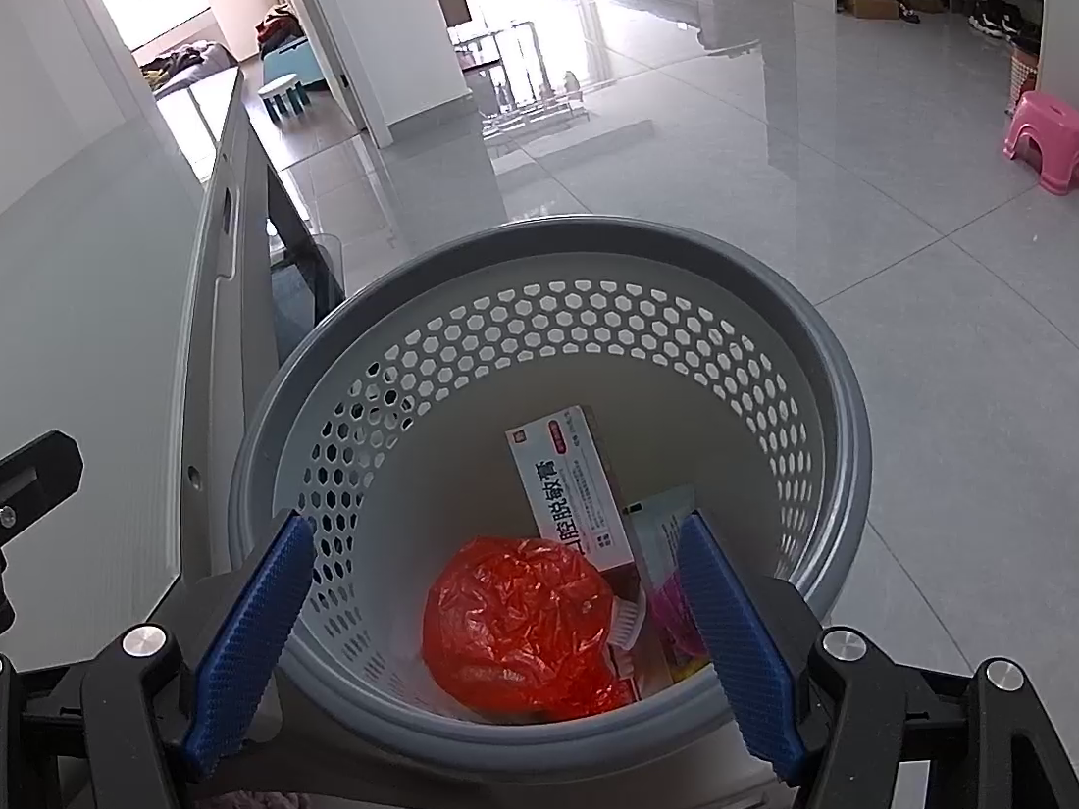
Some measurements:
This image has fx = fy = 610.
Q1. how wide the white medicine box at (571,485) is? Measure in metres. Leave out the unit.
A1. 0.050

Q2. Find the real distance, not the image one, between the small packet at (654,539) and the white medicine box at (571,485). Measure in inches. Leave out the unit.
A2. 2.7

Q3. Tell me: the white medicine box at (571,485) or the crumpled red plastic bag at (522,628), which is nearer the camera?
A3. crumpled red plastic bag

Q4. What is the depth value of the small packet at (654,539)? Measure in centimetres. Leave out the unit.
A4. 36.3

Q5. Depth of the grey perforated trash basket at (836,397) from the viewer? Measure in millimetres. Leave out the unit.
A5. 196

